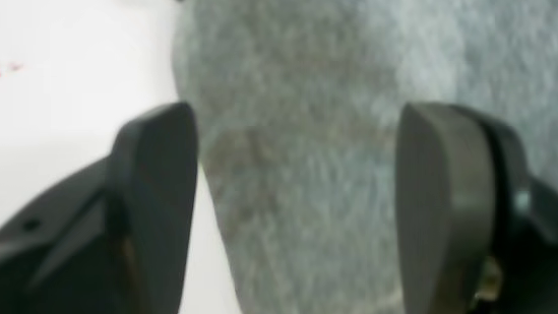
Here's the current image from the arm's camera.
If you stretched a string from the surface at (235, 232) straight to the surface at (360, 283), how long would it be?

Close to 4.8 cm.

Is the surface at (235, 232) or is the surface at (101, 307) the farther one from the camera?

Probably the surface at (235, 232).

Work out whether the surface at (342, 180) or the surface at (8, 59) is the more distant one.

The surface at (8, 59) is the farther one.

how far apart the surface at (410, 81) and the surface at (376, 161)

About 2.6 cm.

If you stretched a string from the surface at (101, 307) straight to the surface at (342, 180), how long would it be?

The distance is about 10.2 cm.

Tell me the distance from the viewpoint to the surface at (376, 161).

Depth: 16.9 cm.

